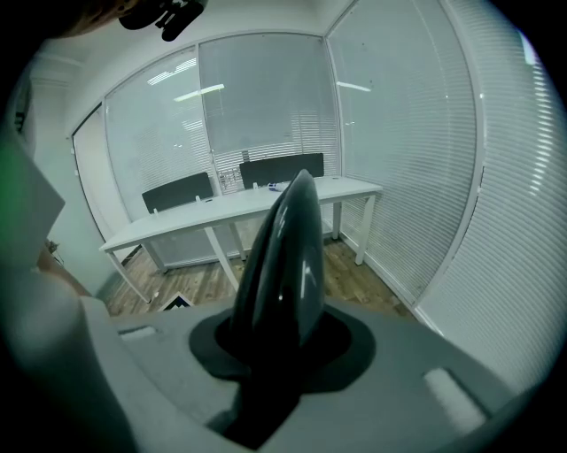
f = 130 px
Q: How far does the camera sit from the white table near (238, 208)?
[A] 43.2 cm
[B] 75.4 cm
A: B
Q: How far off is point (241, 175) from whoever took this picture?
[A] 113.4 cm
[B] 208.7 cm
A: A
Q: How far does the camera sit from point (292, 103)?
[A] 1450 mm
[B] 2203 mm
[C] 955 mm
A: C
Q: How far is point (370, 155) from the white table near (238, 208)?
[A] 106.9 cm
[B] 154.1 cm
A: A
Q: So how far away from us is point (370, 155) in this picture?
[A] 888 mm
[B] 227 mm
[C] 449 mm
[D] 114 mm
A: A
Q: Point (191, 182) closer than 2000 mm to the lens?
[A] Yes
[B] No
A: A
